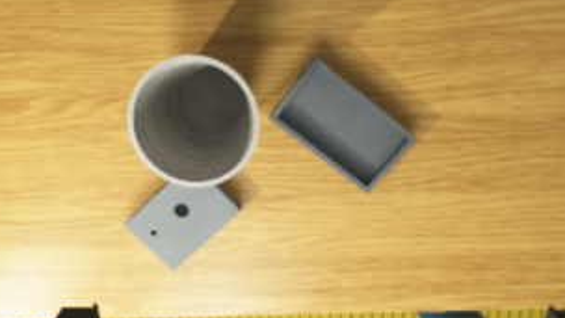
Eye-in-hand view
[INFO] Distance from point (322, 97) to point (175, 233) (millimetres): 153
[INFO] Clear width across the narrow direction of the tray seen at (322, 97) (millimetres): 46
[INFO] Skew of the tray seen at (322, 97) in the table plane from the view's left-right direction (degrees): 38
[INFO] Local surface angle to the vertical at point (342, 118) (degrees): 90
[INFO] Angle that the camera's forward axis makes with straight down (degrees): 15
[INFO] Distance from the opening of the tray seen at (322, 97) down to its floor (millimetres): 9
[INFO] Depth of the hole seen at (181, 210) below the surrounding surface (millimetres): 9
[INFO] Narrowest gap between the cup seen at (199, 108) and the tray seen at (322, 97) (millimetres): 14
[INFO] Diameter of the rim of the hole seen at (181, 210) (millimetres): 12
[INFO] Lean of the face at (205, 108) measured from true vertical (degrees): 90
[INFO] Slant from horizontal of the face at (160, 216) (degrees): 0
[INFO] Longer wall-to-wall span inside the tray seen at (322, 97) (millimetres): 86
